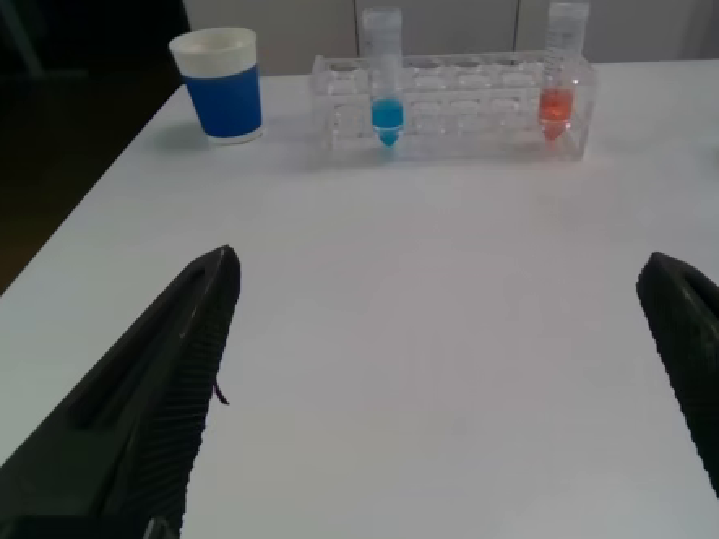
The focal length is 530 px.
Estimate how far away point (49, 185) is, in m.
2.049
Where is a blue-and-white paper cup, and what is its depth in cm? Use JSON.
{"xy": [213, 52], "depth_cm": 45.0}
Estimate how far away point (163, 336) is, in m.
0.084
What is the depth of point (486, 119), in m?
0.455
